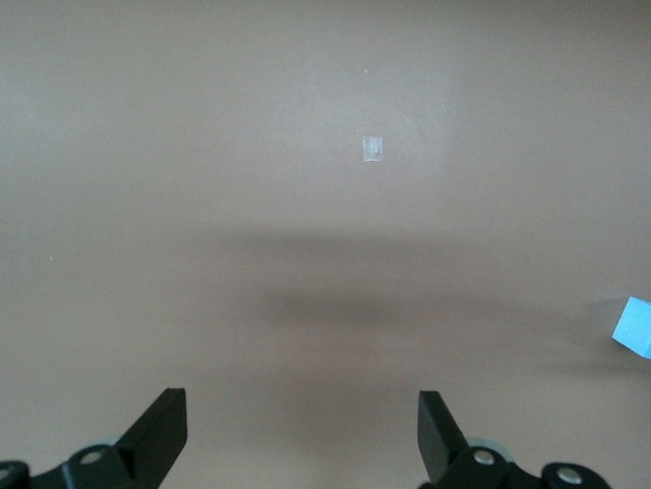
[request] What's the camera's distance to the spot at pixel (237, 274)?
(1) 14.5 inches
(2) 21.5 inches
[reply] 2
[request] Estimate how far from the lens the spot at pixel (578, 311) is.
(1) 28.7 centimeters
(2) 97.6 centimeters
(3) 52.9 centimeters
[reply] 3
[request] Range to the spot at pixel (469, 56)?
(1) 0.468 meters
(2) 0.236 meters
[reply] 1
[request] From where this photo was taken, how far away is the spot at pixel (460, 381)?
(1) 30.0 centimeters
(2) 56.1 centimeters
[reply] 2
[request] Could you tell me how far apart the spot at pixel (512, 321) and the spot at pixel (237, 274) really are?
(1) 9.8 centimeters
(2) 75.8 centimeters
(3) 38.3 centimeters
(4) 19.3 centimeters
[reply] 3
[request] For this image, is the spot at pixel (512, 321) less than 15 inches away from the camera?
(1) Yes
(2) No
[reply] 2
